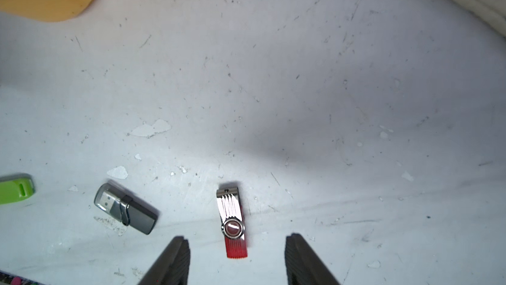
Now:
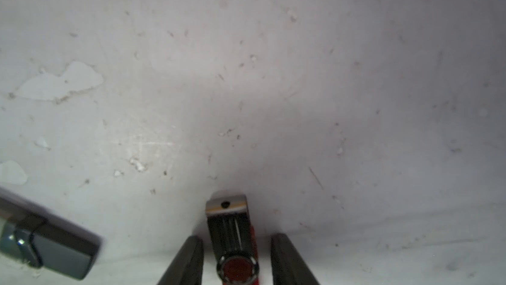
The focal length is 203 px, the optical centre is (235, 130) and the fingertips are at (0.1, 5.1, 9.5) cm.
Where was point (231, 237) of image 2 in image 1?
[230, 208]
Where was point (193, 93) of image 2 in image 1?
[212, 133]
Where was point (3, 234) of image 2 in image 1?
[113, 204]
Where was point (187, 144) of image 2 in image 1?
[208, 158]
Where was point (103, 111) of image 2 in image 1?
[169, 142]
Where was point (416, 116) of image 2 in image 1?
[323, 146]
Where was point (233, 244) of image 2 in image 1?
[231, 212]
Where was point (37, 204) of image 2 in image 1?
[129, 190]
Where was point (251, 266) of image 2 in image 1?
[240, 226]
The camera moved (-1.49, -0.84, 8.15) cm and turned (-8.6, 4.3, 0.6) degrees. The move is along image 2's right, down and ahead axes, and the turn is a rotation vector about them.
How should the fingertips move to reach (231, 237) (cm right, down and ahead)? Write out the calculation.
In image 1: (230, 208)
Lens distortion: small
Corrected for the turn = (230, 208) rotated by (8.6, -4.3, -0.6) degrees = (216, 175)
Parallax in y = 175 - 237 = -62 px
Pixels from centre = 175 - 130 = 45 px
Depth = (focal length × move down - pixels from centre × move ahead) / parallax = (203 × (-0.84) - 45 × 8.15) / (-62) = (-170.52 - 366.75) / (-62) = -537.27 / (-62) = 8.7 cm
Right of the camera ≈ -0.2 cm
Down from the camera ≈ 4.3 cm
From the fingertips = (right, down, depth) - fingertips = (-0.2, 4.3, 8.7) - (0.1, 5.1, 9.5) = (-0.3, -0.8, -0.8) cm
Between the fingers? maybe
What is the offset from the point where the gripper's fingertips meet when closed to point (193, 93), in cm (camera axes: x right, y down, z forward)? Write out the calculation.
In image 1: (212, 133)
Lens distortion: small, but non-square pixels can throw off triangulation
Depth ≈ 7.8 cm
Right of the camera = (x - centre x) × depth / focal length = (193 - 235) × 7.8 / 203 = -1.6 cm
Down from the camera = (y - centre y) × depth / focal length = (93 - 130) × 7.8 / 203 = -1.4 cm
From the fingertips = (right, down, depth) - fingertips = (-1.6, -1.4, 7.8) - (0.1, 5.1, 9.5) = (-1.7, -6.5, -1.7) cm
Between the fingers? no
